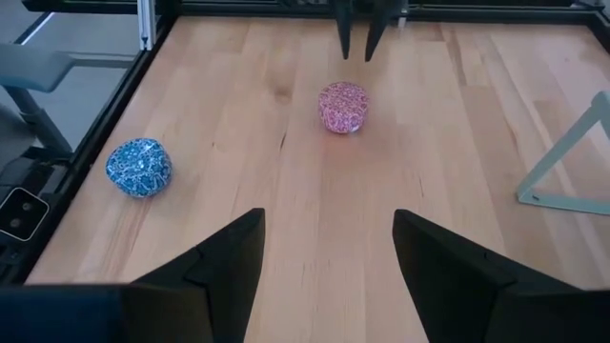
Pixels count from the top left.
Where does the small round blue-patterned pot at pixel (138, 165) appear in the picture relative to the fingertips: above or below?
Above
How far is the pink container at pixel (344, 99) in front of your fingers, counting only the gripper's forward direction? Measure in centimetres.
28.5 centimetres
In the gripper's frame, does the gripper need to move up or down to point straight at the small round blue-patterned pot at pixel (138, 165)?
Down
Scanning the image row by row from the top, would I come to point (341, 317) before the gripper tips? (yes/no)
No
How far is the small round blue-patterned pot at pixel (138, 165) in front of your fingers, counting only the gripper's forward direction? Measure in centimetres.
20.9 centimetres
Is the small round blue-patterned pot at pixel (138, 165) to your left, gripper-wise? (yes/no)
Yes
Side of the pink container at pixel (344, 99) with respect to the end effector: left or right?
Right
